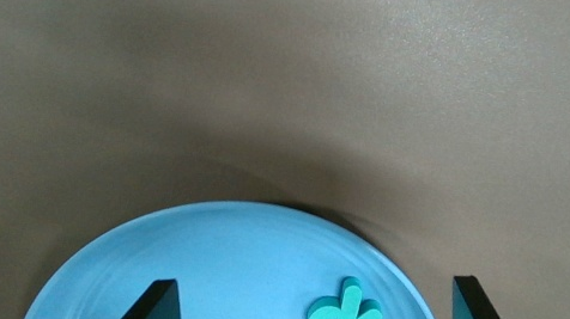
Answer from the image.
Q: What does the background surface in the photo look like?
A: It is a plain, smooth surface in a grey-brown colour.
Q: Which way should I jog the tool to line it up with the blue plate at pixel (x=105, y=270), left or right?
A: left
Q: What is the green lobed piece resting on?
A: The green lobed piece is on the blue plate.
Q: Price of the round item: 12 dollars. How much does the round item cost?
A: The round item costs 12 dollars.
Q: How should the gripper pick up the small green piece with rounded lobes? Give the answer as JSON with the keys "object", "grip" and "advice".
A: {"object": "green piece with rounded lobes", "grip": "gentle pinch from the sides", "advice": "Close the jaws slowly and lift it straight up."}
